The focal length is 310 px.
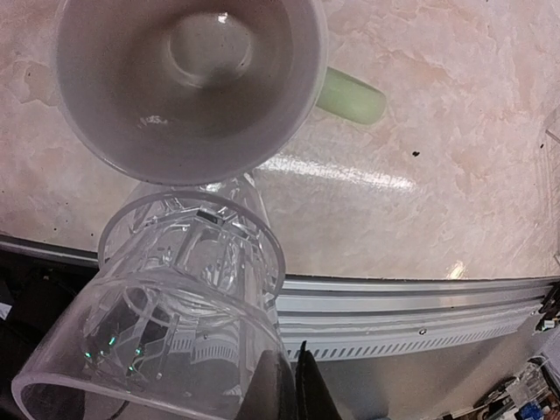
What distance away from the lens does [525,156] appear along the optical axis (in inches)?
8.98

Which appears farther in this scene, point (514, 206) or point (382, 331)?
point (382, 331)

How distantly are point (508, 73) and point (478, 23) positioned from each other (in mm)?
52

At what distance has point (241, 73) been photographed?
16.7 centimetres

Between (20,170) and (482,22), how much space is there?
357mm

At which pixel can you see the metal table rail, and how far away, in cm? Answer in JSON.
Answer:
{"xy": [411, 306], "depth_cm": 30.8}

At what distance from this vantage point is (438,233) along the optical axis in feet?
0.845

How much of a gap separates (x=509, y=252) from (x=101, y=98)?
1.322 feet

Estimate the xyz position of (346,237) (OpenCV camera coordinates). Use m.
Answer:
(0.053, 0.021, 0.243)

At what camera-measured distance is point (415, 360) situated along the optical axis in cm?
38.0

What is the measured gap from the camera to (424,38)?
16.8 cm

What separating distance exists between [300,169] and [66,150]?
16.3 centimetres

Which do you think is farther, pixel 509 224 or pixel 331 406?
pixel 509 224

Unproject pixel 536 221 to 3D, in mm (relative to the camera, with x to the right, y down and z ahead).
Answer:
(305, 13, 280)

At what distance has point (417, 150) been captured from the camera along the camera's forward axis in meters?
0.211

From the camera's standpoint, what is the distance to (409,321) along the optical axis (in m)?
0.322

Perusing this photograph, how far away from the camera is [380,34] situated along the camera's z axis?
0.165 m

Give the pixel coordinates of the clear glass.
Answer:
(167,306)

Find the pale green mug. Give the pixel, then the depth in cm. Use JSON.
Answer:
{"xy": [188, 79], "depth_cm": 16.5}
